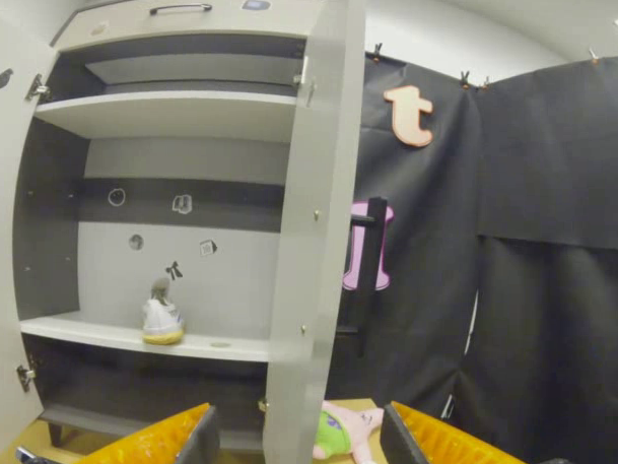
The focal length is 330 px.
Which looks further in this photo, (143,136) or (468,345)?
(468,345)

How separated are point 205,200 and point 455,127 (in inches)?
38.40

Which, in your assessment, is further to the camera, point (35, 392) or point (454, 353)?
point (454, 353)

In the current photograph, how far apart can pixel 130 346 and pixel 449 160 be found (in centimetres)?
117.9

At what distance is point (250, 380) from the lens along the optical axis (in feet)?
2.270

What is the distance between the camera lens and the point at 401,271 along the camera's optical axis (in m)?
1.078

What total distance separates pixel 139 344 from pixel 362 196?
84.5 cm

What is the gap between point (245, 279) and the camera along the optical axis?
0.724 m

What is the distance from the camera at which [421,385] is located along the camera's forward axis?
3.526ft

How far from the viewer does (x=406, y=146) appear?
1.094m

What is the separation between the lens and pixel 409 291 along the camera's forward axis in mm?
1078

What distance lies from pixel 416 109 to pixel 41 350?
137.5 centimetres

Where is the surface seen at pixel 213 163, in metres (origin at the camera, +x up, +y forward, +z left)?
(0.183, 0.715, 0.215)

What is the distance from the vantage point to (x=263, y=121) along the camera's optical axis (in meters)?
0.572

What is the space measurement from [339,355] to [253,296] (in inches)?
19.54

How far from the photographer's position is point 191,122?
57.9 centimetres

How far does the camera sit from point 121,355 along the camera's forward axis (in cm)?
67.5

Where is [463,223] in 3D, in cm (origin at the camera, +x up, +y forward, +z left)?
(5.2, 110.1, -56.2)

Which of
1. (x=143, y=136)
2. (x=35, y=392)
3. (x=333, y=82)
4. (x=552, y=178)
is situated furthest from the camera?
(x=552, y=178)

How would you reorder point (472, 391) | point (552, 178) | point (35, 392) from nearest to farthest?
point (35, 392) → point (552, 178) → point (472, 391)

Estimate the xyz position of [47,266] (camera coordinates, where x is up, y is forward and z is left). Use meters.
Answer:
(-0.052, 0.506, 0.535)

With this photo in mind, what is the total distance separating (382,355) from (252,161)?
0.849 metres

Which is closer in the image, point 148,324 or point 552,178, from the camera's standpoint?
point 148,324
